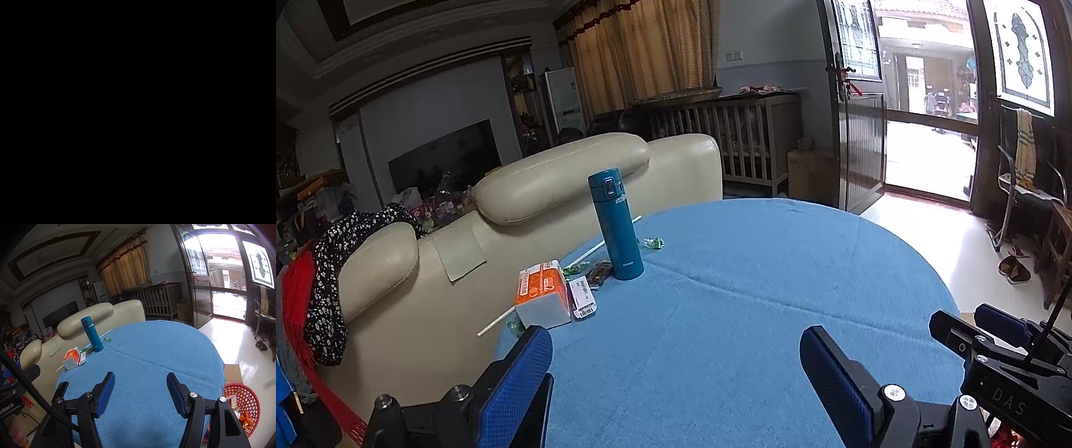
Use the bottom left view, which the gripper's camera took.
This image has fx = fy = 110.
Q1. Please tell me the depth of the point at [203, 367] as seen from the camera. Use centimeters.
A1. ~33.0 cm

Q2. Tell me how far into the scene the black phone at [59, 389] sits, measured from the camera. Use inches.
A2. ~15.0 in

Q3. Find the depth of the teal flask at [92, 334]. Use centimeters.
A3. ~57.0 cm

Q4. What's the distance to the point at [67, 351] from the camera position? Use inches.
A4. ~22.8 in

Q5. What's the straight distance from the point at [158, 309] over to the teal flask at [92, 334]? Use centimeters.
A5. ~198.3 cm

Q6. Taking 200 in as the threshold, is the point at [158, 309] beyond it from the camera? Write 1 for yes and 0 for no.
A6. 0

